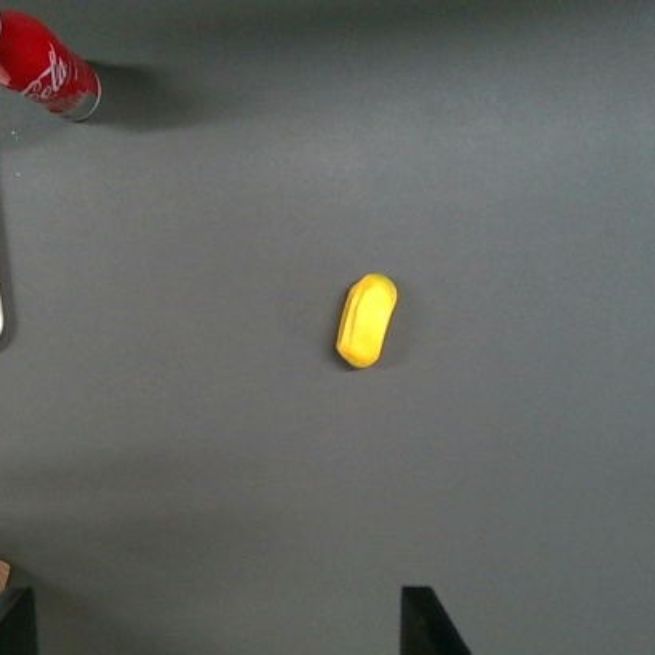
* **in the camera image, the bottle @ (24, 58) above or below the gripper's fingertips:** Above.
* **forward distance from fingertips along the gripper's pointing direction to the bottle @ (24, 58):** 29 centimeters.
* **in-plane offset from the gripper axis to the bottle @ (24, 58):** 14 centimeters to the left, 24 centimeters up.
